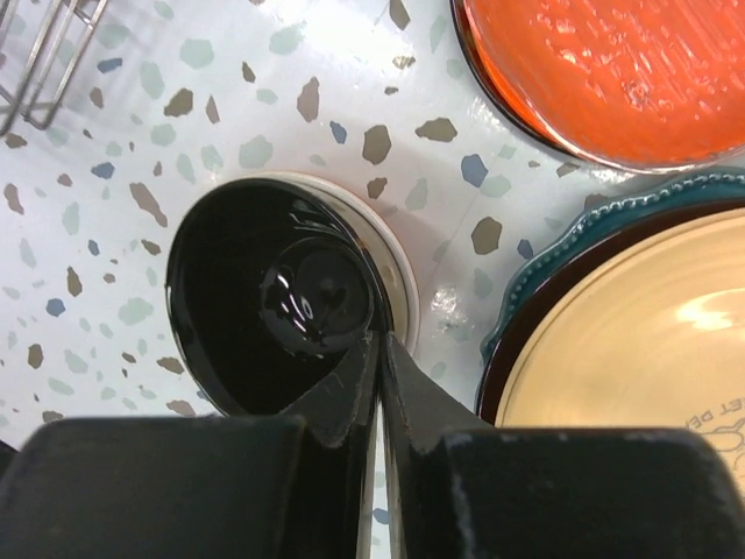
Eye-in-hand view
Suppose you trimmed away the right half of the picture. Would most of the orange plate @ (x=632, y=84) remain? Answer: No
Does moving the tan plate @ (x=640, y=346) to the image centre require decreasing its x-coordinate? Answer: Yes
